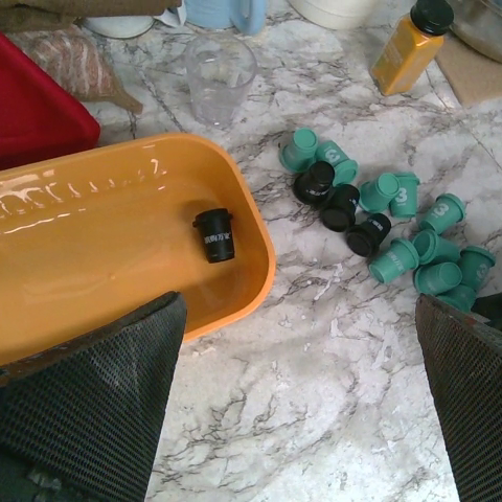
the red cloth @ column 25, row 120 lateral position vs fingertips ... Left 229 mm
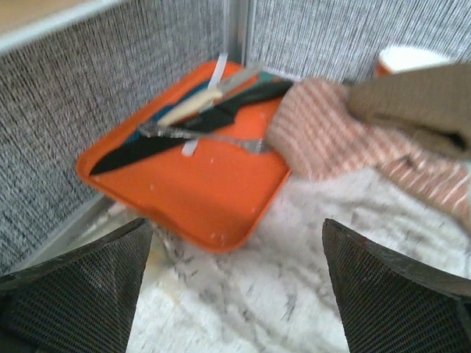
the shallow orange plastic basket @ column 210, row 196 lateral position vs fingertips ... Left 24 mm
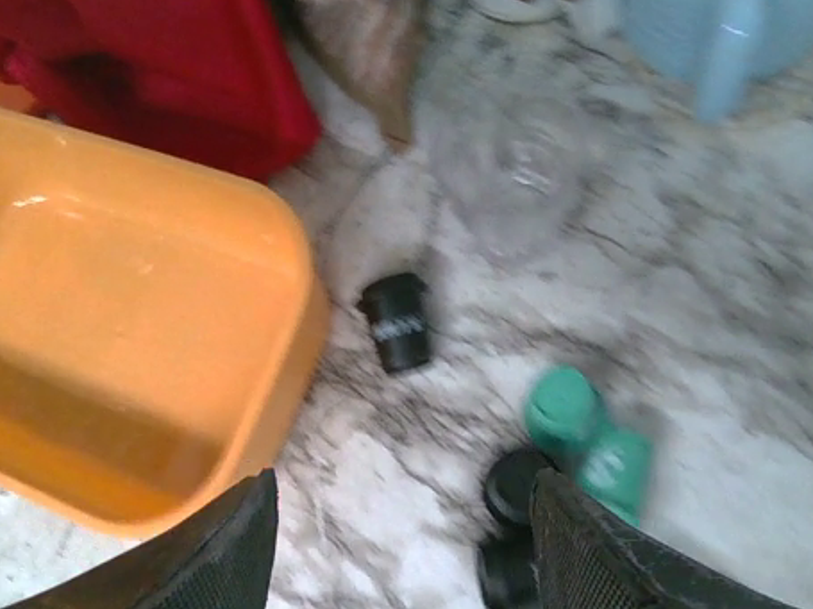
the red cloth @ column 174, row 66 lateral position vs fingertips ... Left 123 mm
